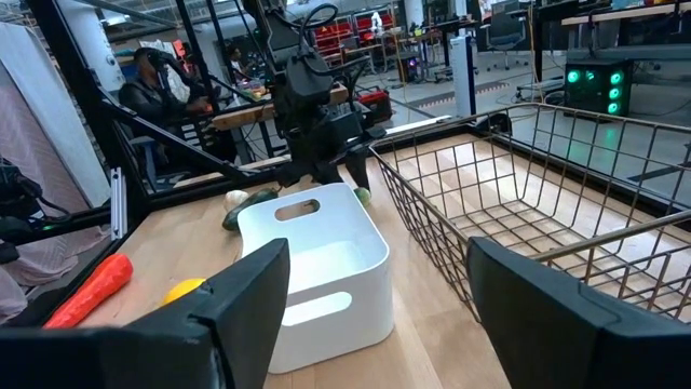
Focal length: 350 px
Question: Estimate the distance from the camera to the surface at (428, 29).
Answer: 4.40 m

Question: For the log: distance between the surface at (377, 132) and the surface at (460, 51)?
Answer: 2.65 m

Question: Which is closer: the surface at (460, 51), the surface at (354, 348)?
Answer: the surface at (354, 348)

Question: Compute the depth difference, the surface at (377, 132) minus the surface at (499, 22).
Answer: -3.62 m

